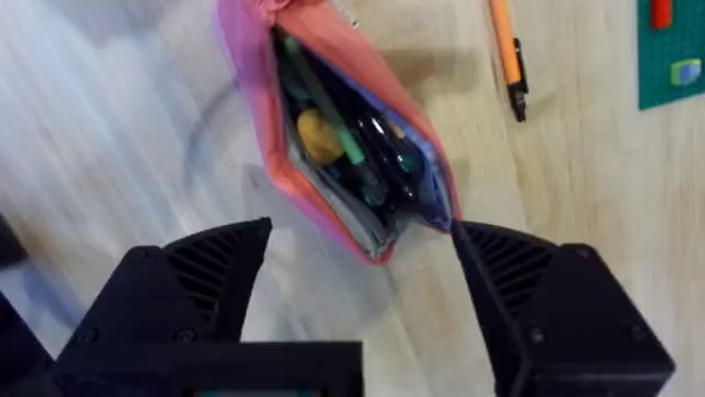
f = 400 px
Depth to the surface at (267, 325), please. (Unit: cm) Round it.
roughly 38 centimeters
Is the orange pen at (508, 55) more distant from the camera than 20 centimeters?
yes
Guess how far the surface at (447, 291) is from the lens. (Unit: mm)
roughly 384 millimeters
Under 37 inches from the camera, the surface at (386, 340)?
yes
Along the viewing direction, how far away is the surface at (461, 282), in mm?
roughly 382 millimeters
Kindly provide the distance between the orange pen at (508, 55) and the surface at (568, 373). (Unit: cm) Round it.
roughly 26 centimeters
